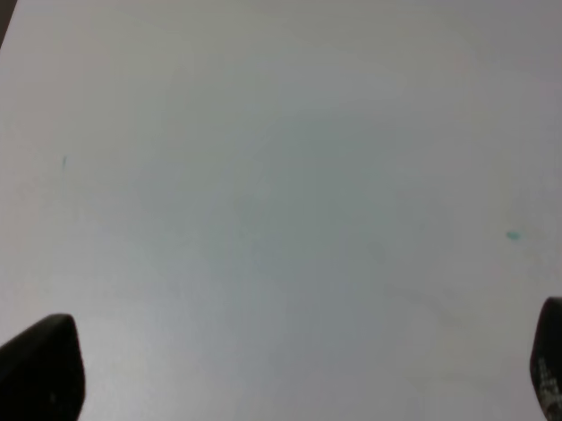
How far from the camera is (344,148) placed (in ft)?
1.41

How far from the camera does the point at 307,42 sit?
0.49 m

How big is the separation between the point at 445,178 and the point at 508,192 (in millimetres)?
47

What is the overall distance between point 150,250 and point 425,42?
11.96 inches

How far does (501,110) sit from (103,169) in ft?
1.05

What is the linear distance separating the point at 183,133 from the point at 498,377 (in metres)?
0.28

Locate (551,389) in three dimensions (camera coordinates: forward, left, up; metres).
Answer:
(0.101, -0.050, -0.033)

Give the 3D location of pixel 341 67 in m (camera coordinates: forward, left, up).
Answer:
(0.474, -0.052, 0.124)

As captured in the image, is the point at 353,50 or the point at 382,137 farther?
the point at 353,50

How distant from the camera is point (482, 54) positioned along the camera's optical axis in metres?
0.48

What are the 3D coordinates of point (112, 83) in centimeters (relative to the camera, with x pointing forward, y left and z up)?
(46.1, 14.2, 10.7)

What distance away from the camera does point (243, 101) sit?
453 millimetres

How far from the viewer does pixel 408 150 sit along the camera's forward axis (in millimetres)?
428

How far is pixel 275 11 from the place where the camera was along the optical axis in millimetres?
510

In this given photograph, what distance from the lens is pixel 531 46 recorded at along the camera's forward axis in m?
0.49

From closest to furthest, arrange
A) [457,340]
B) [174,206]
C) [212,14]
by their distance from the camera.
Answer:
[457,340], [174,206], [212,14]

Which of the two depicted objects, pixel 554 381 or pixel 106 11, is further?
pixel 106 11

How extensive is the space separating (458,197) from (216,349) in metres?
0.21

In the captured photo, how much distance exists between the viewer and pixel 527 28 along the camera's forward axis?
50.0 cm

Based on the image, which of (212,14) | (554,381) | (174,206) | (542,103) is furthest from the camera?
(212,14)

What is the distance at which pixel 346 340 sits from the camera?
1.147 feet

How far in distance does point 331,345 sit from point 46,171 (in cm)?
24.8

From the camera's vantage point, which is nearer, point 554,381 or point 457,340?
point 554,381
